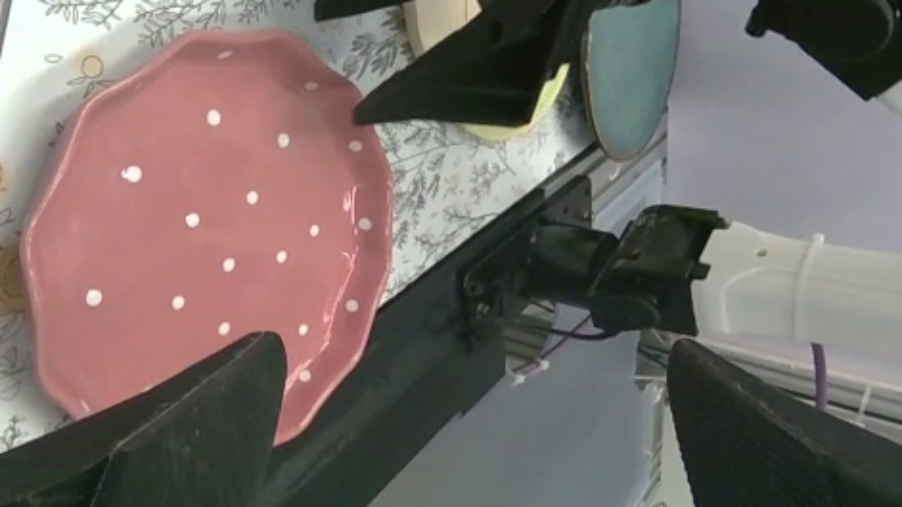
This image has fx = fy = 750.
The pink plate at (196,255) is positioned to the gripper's left.
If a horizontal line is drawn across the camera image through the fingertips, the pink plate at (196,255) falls above it.
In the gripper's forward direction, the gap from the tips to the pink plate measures 0.127 meters.
